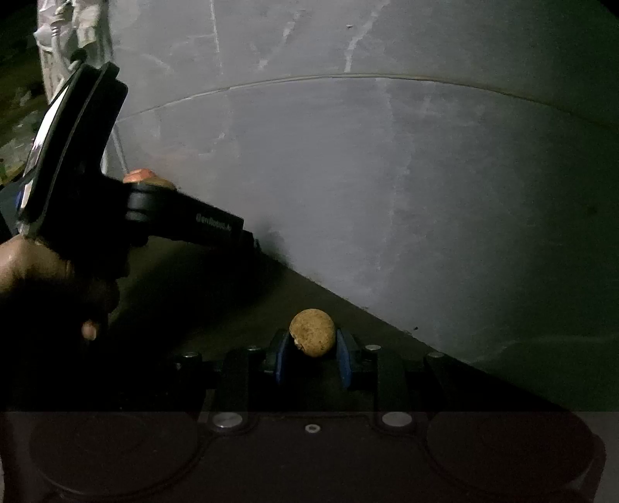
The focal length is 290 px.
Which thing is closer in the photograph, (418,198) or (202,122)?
(418,198)

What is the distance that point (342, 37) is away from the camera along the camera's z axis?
4.05 inches

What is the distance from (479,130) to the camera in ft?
0.293

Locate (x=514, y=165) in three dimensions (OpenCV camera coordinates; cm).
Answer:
(7.7, -3.8, 8.6)

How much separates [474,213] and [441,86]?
0.055 m

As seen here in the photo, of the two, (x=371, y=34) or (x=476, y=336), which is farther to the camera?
(x=476, y=336)

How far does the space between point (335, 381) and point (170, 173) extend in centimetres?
34.5

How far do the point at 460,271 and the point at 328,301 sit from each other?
9.8 cm

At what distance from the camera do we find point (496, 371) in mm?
139

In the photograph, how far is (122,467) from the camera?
0.034 metres

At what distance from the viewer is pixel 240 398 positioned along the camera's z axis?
0.220ft

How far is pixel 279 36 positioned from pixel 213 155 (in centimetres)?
14.2

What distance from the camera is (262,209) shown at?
228mm

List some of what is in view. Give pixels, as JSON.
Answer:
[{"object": "reddish fruit", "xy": [137, 175]}]

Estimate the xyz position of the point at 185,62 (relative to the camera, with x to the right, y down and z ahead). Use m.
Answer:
(-0.114, -0.182, 0.192)

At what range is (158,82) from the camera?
0.246 m

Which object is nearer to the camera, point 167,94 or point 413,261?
point 413,261

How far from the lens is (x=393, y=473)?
4.0 cm
